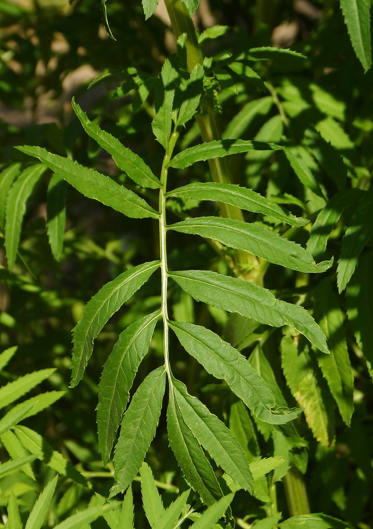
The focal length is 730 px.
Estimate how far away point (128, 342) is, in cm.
26.6
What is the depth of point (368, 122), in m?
0.386
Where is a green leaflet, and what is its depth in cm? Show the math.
Position in the image: (253, 242)
Opposite edges: (169, 226), (329, 266)
Span in the image = sqrt((329 - 169)^2 + (266 - 226)^2) = 165 px
Real span: about 6.0 cm
Depth = focal length * real span / span in the image = 730 * 6.0 / 165 = 26.5 cm
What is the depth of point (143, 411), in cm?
26.1
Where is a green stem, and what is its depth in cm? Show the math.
Position in the image: (163, 251)
Opposite edges: (170, 389), (174, 130)
Span in the image = sqrt((174 - 170)^2 + (389 - 130)^2) = 259 px
Real span: about 10.1 cm
Depth = focal length * real span / span in the image = 730 * 10.1 / 259 = 28.5 cm
